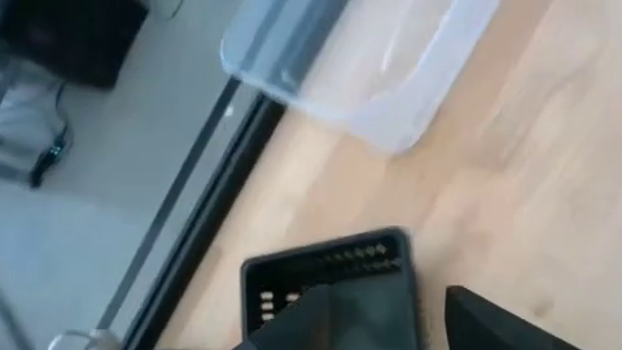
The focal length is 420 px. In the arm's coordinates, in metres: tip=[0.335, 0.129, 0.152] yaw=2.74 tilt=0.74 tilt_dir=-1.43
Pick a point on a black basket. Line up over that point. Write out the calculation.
Black basket: at (320, 272)
Going straight down, the gripper lands at: (485, 331)
Gap right in the picture ≈ -0.101 m
Gap up in the picture ≈ 0.040 m
Picture right, in the arm's axes = (cos(yaw), sin(yaw)) = (cos(2.74), sin(2.74)) = (-0.920, 0.391)
Picture up, in the arm's axes = (-sin(yaw), cos(yaw)) = (-0.391, -0.920)
Move = gap right × picture right + gap up × picture up = -0.101 × (-0.920, 0.391) + 0.040 × (-0.391, -0.920) = (0.077, -0.076) m
New position = tip + move = (0.335, 0.129) + (0.077, -0.076) = (0.412, 0.053) m
Length of the move = √(0.077² + (-0.076)²) = 0.108 m
Lined up to begin with (within 0.02 m)? 0.108 ≥ 0.02, so no
